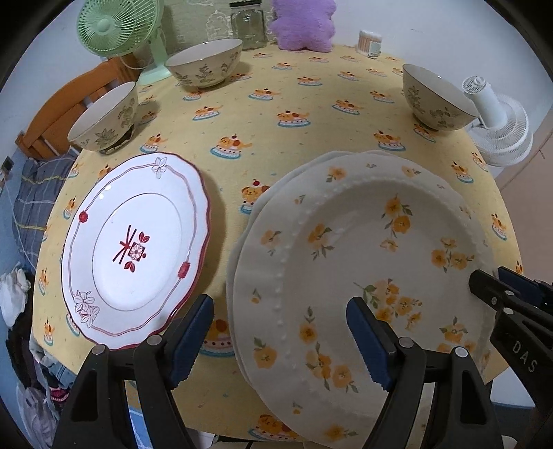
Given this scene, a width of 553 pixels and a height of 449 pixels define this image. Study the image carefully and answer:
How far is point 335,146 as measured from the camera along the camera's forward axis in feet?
0.650

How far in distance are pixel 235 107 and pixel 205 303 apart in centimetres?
24.6

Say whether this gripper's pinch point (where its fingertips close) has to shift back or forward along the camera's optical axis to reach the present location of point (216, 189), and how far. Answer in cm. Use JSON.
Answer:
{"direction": "forward", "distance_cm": 5.2}

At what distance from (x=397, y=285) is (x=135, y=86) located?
14.36 inches

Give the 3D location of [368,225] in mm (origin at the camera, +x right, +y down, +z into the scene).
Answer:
(65, -12, 144)

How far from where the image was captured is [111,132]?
0.181 meters

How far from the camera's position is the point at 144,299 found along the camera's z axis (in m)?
0.141

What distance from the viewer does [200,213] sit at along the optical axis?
13.8cm

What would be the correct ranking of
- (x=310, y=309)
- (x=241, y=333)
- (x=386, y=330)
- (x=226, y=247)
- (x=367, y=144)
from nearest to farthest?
(x=386, y=330) < (x=241, y=333) < (x=310, y=309) < (x=226, y=247) < (x=367, y=144)

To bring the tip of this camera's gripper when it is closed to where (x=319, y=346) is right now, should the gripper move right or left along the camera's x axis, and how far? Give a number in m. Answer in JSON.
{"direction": "right", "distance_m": 0.024}

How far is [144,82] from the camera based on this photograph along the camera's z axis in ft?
1.019

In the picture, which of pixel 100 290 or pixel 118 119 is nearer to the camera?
pixel 100 290

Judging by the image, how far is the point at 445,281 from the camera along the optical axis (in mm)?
125

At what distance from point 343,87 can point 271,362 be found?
34.8 centimetres

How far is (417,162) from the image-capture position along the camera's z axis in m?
0.191

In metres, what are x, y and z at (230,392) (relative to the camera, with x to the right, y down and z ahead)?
(-0.034, 0.107, 0.120)

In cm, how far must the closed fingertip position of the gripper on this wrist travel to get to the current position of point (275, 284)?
2.3

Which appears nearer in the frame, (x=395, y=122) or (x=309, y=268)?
(x=309, y=268)

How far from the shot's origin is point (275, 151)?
0.647 feet

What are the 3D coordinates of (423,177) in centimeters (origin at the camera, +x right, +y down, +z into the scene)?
(11.5, -5.0, 13.4)

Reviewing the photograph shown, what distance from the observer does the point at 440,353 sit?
2.40 inches

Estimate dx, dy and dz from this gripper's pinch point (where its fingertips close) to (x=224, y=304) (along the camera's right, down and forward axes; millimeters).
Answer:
(-39, 11, 15)

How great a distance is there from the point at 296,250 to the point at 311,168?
0.192ft

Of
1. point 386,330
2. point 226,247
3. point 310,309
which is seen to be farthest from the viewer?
point 226,247

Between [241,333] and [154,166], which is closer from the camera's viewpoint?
[241,333]

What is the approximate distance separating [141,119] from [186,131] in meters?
0.128

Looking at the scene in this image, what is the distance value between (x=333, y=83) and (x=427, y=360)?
0.354 metres
